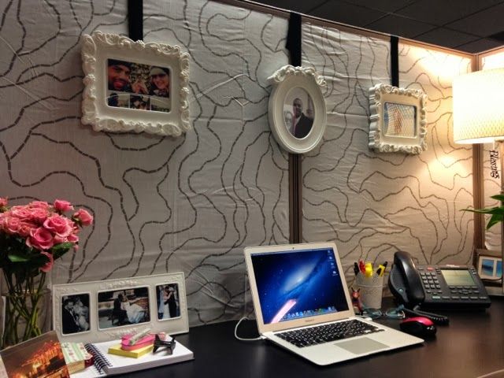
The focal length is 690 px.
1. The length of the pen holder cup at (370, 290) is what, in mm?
98
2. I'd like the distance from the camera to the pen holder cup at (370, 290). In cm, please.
187.2
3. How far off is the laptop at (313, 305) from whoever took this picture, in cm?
173.4
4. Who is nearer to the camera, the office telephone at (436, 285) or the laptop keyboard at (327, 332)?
laptop keyboard
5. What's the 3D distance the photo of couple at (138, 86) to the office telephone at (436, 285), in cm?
97.7
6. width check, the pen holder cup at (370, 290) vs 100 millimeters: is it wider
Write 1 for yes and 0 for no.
0
